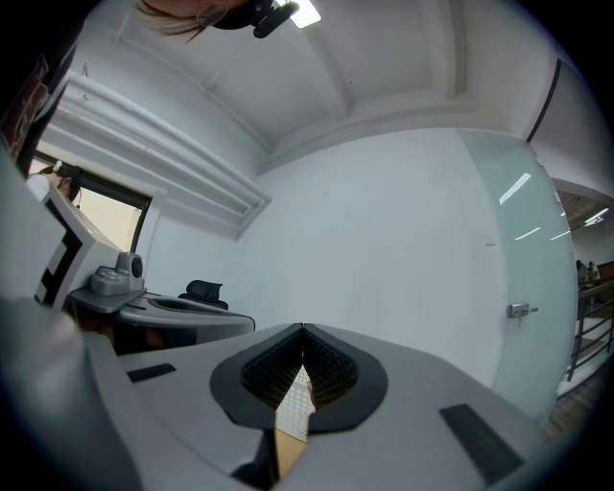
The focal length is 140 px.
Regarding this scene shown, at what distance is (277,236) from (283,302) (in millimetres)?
624

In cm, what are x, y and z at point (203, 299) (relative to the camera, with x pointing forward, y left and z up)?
(104.4, 85.1, -41.8)

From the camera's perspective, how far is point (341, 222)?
110.9 centimetres

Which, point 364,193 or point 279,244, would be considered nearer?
point 364,193

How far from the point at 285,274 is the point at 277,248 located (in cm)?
26.7

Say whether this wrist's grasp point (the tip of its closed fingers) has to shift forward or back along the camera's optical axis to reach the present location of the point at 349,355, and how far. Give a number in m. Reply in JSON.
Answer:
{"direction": "back", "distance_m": 0.040}

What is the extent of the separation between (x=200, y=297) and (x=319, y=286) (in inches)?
39.54

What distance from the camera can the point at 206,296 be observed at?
1059mm

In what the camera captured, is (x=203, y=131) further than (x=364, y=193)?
Yes

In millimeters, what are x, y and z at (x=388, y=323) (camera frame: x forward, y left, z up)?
(784, -521, -464)

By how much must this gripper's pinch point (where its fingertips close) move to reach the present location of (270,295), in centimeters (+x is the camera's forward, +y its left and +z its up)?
(117.5, 31.5, -36.9)

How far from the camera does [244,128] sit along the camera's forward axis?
1.675 metres

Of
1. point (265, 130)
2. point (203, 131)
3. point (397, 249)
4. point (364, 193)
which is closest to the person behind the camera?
point (397, 249)

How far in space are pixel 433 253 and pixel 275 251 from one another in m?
1.256

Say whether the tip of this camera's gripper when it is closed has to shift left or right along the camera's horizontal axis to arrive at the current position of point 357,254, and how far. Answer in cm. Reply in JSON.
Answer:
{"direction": "right", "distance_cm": 37.6}

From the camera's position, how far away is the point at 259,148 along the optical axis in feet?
6.387

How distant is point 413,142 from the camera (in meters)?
0.921

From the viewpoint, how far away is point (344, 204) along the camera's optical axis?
1124 mm

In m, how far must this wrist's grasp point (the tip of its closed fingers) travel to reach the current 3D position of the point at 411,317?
0.972

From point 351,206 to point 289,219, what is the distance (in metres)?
0.598

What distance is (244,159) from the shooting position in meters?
1.725

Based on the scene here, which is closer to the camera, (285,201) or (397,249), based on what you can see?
(397,249)

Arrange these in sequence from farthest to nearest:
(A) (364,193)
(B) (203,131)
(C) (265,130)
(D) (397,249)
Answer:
1. (C) (265,130)
2. (B) (203,131)
3. (A) (364,193)
4. (D) (397,249)

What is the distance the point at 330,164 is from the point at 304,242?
2.676ft

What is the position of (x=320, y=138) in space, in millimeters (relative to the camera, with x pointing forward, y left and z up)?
(1677, -213, 1509)

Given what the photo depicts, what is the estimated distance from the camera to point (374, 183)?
3.396 feet

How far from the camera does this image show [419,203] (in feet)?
2.745
